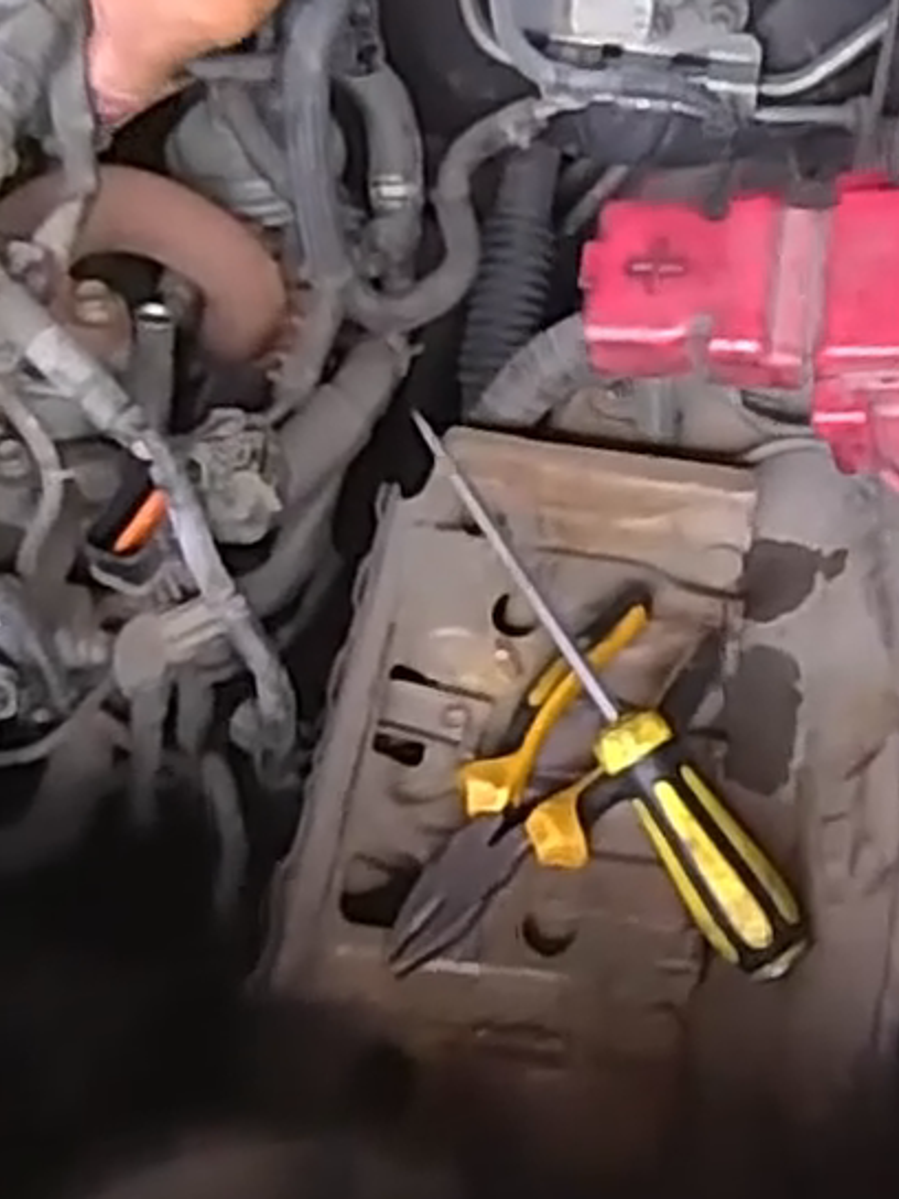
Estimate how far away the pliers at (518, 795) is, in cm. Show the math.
Opposite edges: (648, 628), (385, 958)
Physical size across the line of sight ≈ 16.0 cm
Size in the image = √((648 - 385)² + (958 - 628)²) = 422 px
Focal length ≈ 1550 px
Distance from the camera = focal length · physical size / size in the image = 1550 · 16.0 / 422 = 58.8 cm
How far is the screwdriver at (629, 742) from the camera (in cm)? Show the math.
Opposite edges: (413, 413), (410, 970)
Physical size across the line of sight ≈ 21.0 cm
Size in the image = √((413 - 410)² + (970 - 413)²) = 557 px
Distance from the camera = focal length · physical size / size in the image = 1550 · 21.0 / 557 = 58.4 cm
